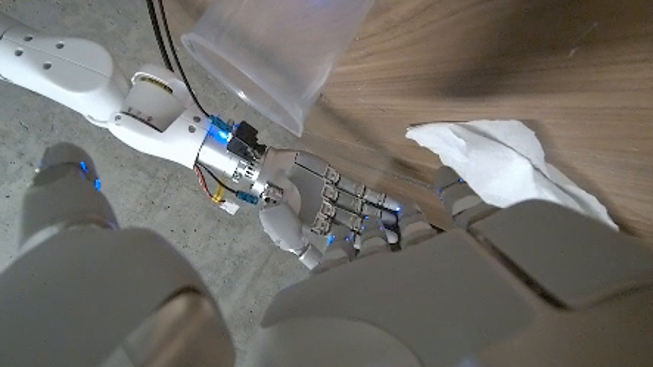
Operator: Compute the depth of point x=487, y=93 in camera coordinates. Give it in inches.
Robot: 8.9 in
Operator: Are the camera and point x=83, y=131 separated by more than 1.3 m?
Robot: No
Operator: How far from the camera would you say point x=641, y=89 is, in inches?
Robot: 6.1 in
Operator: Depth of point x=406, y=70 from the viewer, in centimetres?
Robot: 26.2 cm
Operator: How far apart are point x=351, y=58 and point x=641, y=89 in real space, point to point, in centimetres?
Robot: 20.1 cm
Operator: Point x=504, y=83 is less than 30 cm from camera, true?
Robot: Yes
